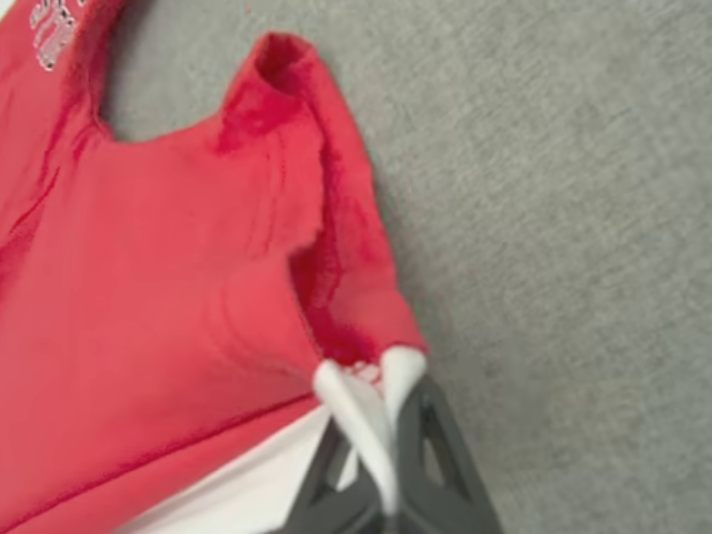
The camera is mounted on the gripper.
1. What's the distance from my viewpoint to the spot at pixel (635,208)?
The spot at pixel (635,208) sits about 137mm away.
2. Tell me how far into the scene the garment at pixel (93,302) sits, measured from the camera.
Depth: 221mm.
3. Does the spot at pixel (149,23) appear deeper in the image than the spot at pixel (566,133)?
yes
